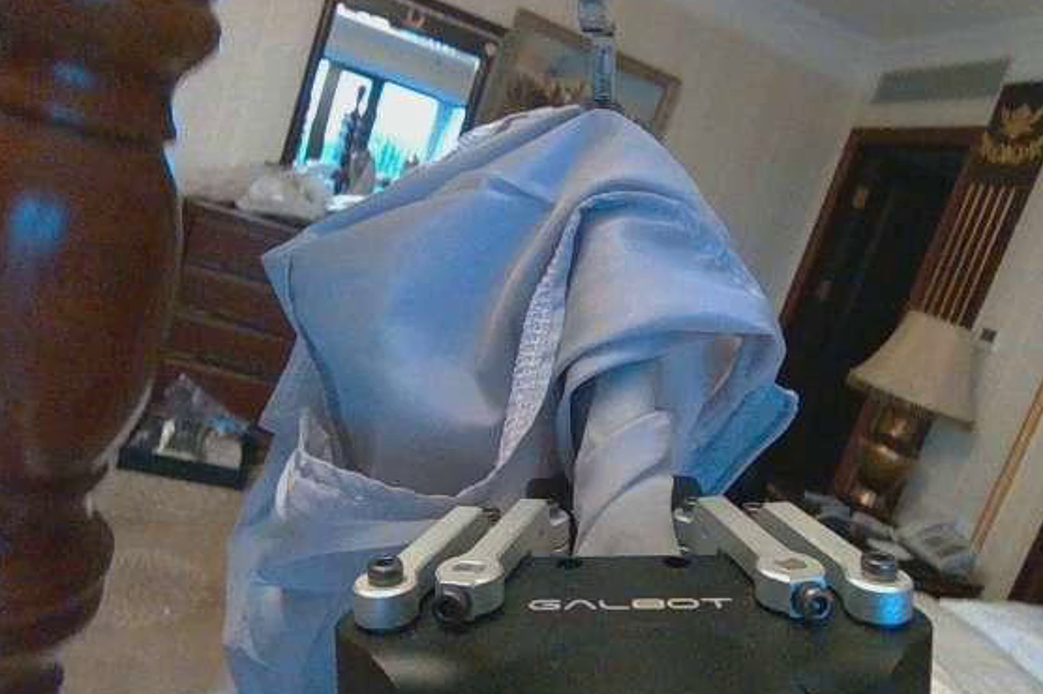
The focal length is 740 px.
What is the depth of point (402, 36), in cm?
303.9
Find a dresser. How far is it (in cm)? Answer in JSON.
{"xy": [229, 342], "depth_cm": 273.0}
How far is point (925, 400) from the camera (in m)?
2.430
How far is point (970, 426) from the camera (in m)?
2.539
